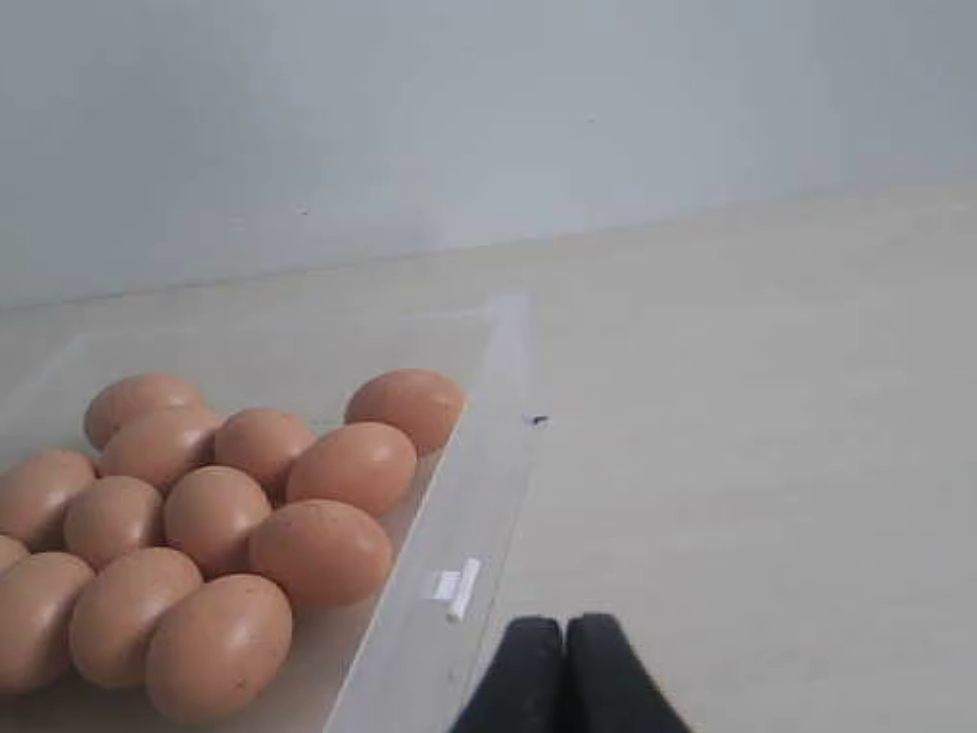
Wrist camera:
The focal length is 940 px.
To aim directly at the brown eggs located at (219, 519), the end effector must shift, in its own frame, down.
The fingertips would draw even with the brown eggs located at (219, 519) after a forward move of 242 mm.
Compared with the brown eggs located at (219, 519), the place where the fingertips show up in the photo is lower.
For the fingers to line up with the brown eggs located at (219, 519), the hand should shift 130 mm left.
